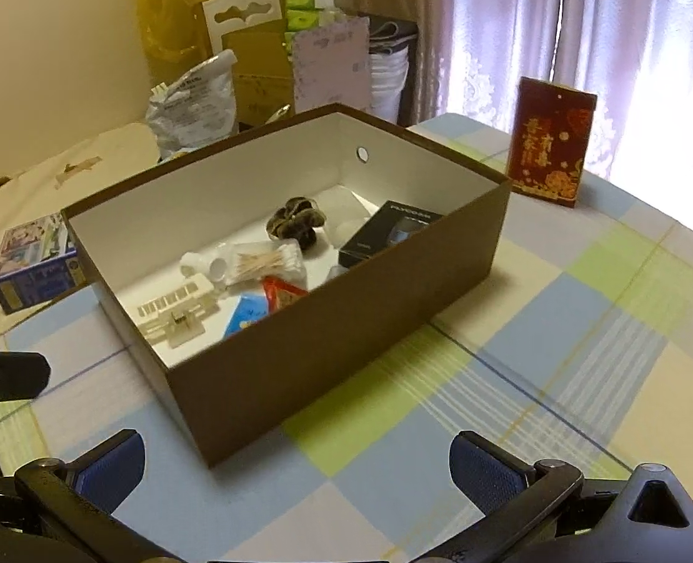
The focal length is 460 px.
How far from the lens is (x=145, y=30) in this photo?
1.346 m

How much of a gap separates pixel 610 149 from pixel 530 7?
53.8cm

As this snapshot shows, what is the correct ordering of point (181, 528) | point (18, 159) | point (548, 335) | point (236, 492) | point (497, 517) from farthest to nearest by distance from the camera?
1. point (18, 159)
2. point (548, 335)
3. point (236, 492)
4. point (181, 528)
5. point (497, 517)

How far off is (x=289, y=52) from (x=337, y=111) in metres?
0.736

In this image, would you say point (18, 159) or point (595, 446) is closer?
point (595, 446)

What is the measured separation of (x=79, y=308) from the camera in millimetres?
431

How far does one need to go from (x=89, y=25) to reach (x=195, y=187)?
1335mm

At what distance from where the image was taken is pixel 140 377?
0.369m

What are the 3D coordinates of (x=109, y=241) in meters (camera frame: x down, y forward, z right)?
(-0.044, 0.427, -0.237)

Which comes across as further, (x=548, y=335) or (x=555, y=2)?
(x=555, y=2)

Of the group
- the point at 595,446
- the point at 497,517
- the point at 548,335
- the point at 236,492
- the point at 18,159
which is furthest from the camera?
the point at 18,159

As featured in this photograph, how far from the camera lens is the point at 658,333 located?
1.380 feet

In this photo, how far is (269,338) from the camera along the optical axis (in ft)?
0.924

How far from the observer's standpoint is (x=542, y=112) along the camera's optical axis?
1.706 ft

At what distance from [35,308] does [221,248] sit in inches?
25.01

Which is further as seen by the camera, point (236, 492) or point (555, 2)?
point (555, 2)

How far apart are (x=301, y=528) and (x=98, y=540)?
25.7 centimetres

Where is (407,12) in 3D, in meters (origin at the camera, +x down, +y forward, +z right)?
(-1.072, 1.632, 0.269)

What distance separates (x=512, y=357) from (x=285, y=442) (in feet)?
0.703

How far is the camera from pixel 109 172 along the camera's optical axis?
128.4 cm

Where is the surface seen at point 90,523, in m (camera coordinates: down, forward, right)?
(0.039, 0.059, -0.040)

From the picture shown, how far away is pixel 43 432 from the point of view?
0.315 metres

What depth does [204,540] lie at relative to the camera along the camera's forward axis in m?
0.266
